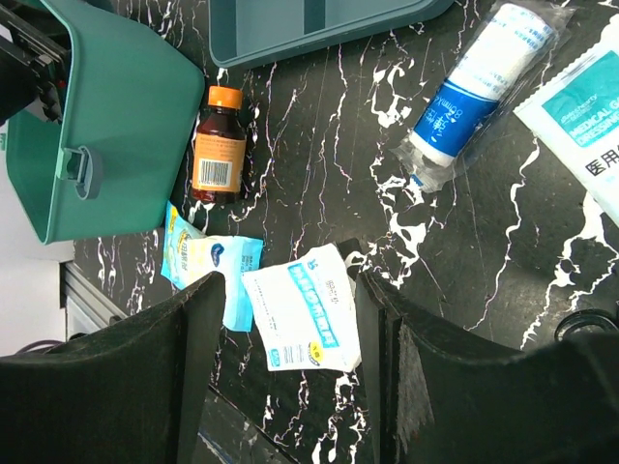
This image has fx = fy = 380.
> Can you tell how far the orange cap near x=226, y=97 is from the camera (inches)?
It's 12.6 in away.
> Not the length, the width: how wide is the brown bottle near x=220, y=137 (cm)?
About 4.3 cm, judging by the image.
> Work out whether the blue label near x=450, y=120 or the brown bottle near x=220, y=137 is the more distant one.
Farther: the brown bottle
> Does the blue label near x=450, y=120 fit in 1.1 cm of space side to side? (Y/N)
N
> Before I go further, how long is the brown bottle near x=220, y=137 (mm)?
close to 98 mm
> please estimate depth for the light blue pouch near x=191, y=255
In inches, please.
15.0 in.
